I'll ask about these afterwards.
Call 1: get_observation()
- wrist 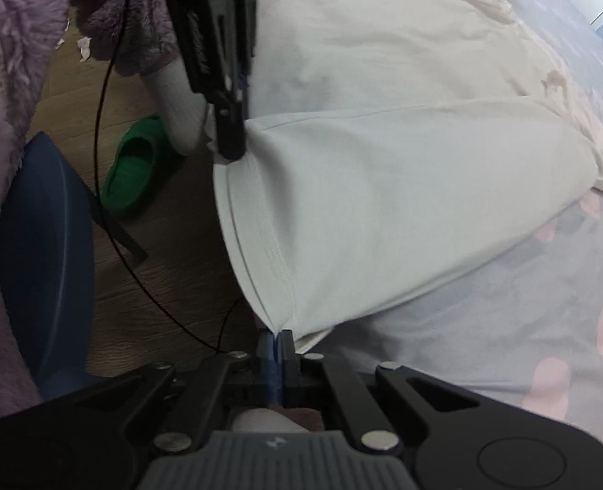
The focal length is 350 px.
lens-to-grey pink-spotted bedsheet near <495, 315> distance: 257 millimetres
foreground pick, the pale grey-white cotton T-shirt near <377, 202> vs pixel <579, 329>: the pale grey-white cotton T-shirt near <377, 202>
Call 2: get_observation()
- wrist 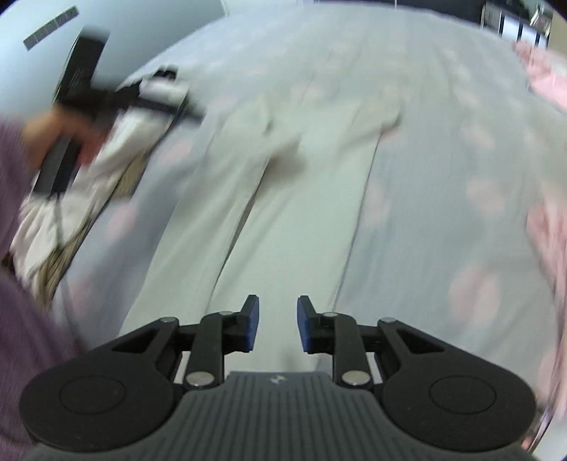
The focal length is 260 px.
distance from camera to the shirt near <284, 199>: 335 millimetres
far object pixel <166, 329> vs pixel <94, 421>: pixel <166, 329>
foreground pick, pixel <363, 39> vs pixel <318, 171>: pixel <318, 171>
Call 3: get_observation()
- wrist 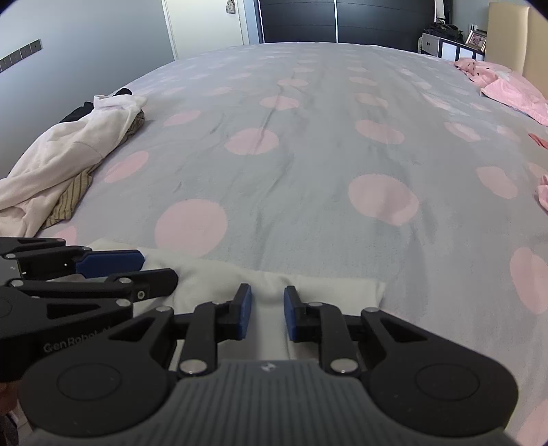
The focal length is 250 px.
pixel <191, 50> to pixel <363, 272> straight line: 2822 millimetres
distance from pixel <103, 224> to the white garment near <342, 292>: 244 millimetres
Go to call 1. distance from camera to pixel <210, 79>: 169 millimetres
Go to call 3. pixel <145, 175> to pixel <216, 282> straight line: 209 millimetres
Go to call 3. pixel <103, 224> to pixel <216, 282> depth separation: 86 millimetres
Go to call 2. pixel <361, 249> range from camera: 282 millimetres
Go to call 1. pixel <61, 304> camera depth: 199 millimetres
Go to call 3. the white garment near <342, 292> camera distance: 142 millimetres
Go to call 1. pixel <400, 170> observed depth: 260 millimetres
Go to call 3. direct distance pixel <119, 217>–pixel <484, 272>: 349 millimetres
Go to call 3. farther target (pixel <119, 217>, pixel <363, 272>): pixel <119, 217>
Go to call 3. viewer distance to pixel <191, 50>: 2084 millimetres
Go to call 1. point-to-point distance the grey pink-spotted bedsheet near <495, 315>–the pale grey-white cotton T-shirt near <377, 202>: 139 millimetres
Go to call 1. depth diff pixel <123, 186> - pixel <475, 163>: 389 millimetres
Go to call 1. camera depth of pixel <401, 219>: 246 millimetres
